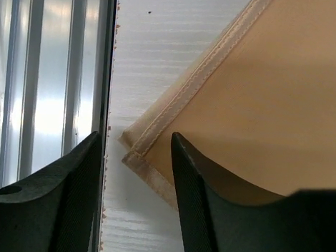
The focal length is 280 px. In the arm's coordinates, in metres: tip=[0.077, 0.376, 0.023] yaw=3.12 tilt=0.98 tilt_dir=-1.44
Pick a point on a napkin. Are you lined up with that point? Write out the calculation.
Napkin: at (282, 91)
Spot straight below the gripper: (138, 138)
Offset right in the picture ≈ 0.076 m
Offset up in the picture ≈ 0.024 m
Picture right, in the arm's axes = (cos(yaw), sin(yaw)) = (cos(3.12), sin(3.12)) = (-1.000, 0.022)
Picture up, in the arm's axes = (-sin(yaw), cos(yaw)) = (-0.022, -1.000)
Move = offset right × picture right + offset up × picture up = 0.076 × (-1.000, 0.022) + 0.024 × (-0.022, -1.000) = (-0.077, -0.022) m
New position = tip + move = (0.077, 0.376) + (-0.077, -0.022) = (0.000, 0.354) m
Length of the move = √((-0.077)² + (-0.022)²) = 0.080 m
Lined up (within 0.02 m)? 0.080 ≥ 0.02, so no
